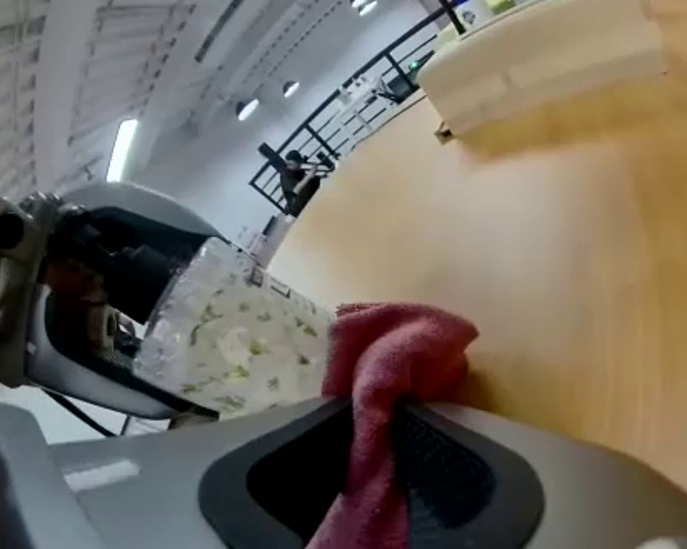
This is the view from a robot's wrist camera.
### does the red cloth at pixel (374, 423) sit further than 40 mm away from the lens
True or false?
true

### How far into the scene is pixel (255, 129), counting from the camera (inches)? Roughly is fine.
The camera is 172 in from pixel (255, 129).

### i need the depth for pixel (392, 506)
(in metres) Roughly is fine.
0.08 m.

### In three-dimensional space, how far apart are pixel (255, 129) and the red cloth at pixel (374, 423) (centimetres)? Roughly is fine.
Straight line: 539 cm.

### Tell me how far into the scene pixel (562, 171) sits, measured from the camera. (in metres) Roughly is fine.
Roughly 0.11 m.

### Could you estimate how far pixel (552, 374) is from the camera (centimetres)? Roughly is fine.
7 cm.

